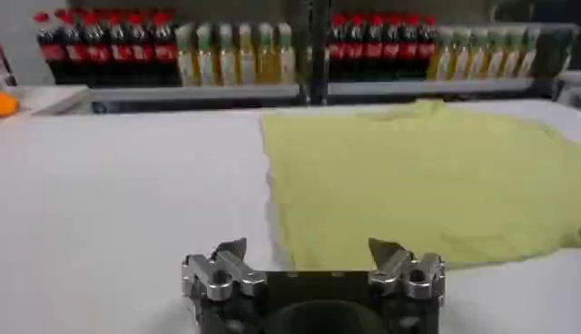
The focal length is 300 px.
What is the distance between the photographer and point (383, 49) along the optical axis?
3.733 ft

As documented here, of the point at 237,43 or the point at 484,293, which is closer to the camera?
the point at 484,293

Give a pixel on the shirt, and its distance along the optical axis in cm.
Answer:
(417, 181), 38.8 cm

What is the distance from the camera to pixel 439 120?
0.601 metres

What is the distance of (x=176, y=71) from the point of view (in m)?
1.079

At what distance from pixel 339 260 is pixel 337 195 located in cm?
10.7

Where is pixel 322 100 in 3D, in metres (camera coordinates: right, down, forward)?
(0.113, -0.255, 1.084)

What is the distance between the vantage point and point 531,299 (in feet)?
0.760

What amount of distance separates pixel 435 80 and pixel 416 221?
1.088m

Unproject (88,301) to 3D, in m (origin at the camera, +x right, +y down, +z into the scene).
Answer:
(-0.152, 0.098, 0.222)

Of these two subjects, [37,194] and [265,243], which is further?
[37,194]

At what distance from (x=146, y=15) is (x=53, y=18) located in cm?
28.9

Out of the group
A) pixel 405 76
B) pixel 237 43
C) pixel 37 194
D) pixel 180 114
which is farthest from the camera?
pixel 405 76

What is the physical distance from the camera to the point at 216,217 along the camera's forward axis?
12.42 inches

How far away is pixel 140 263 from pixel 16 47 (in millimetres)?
1421

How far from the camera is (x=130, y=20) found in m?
1.004

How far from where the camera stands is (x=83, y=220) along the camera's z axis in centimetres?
30.7

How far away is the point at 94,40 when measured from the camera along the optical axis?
990 millimetres
